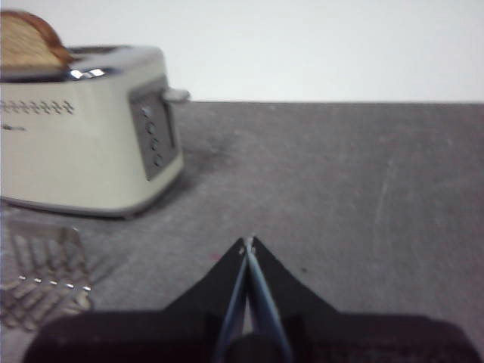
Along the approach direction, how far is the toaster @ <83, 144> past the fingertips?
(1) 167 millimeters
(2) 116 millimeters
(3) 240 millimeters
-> 3
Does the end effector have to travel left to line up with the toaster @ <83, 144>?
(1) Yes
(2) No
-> 1
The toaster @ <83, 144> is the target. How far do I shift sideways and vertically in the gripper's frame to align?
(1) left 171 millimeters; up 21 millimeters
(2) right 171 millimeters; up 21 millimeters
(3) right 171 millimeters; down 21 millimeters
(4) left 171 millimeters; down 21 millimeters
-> 4
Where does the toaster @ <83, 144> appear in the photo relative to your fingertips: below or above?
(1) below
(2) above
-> 2
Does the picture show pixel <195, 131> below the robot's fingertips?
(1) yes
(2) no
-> 2
